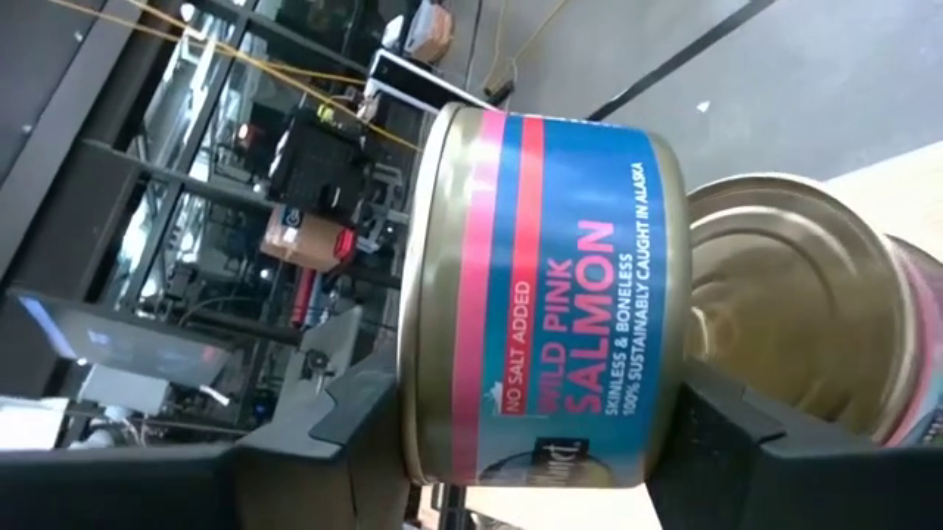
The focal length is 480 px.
width of the tin at pixel <545, 302> in scene:
1.8 inches
longest extent of the tin at pixel <545, 302>:
2.6 inches
estimated depth of the tin at pixel <545, 302>:
2.9 inches
